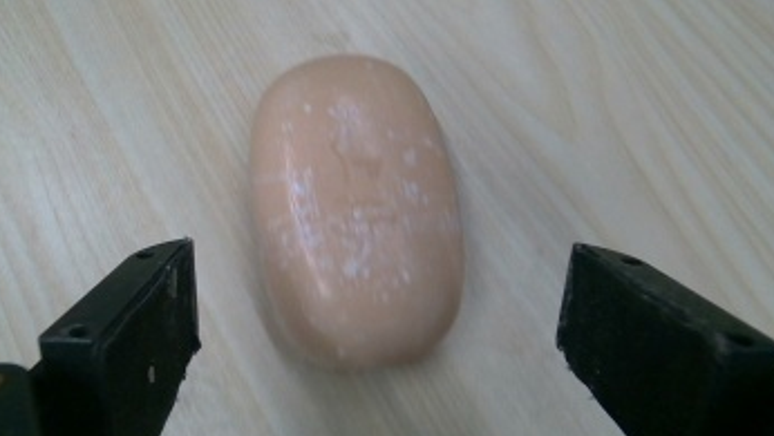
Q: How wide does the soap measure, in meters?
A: 0.06 m.
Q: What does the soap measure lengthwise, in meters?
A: 0.09 m.
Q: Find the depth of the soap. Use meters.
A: 0.13 m.
